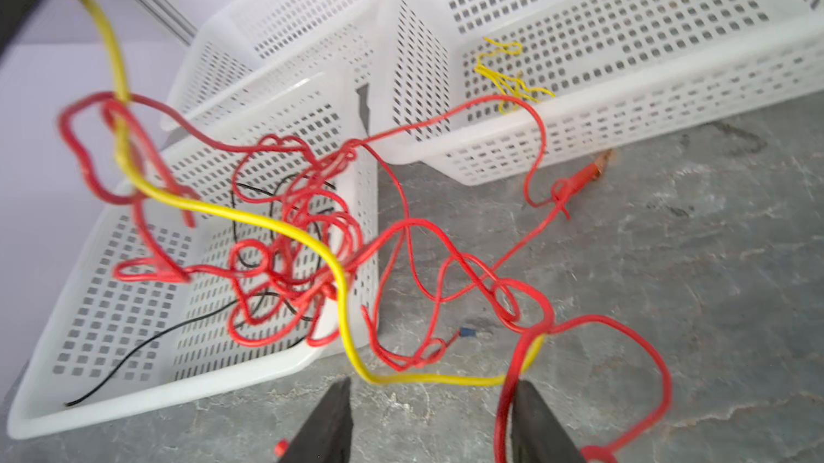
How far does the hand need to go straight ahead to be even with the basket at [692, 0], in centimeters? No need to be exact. Around 30 centimeters forward.
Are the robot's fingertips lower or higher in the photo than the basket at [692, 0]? The robot's fingertips are lower in the photo.
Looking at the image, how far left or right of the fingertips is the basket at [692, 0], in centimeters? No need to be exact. About 24 centimeters right, I think.
